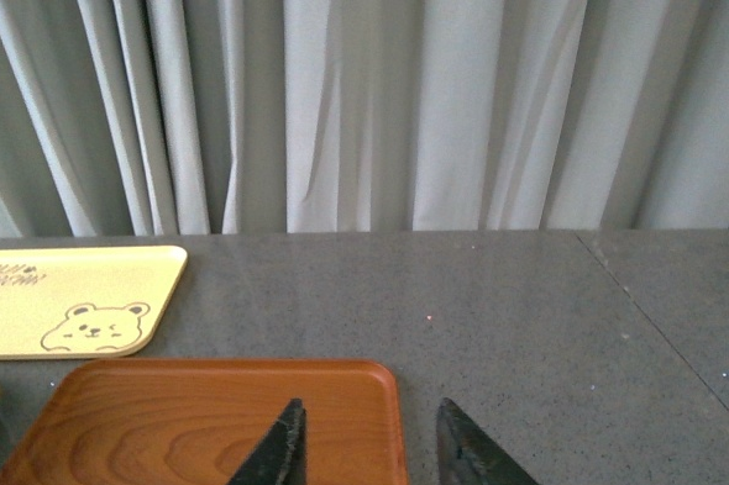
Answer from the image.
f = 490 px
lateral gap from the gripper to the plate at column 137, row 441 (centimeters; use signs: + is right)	-16.9
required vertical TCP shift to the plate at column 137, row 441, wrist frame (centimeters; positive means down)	22.9
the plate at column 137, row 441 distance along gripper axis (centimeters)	21.3
